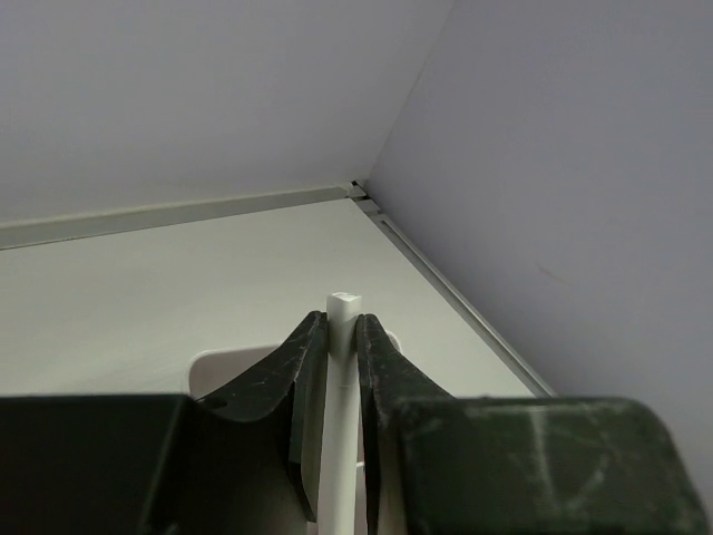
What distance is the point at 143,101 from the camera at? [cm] I'd estimate 33.0cm.
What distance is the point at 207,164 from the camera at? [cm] I'd estimate 41.3cm.
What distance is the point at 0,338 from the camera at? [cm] I'd estimate 25.9cm.
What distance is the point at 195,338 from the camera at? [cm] I'd estimate 31.2cm.
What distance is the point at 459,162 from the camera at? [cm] I'd estimate 49.2cm.
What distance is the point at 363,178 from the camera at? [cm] I'd estimate 59.5cm.
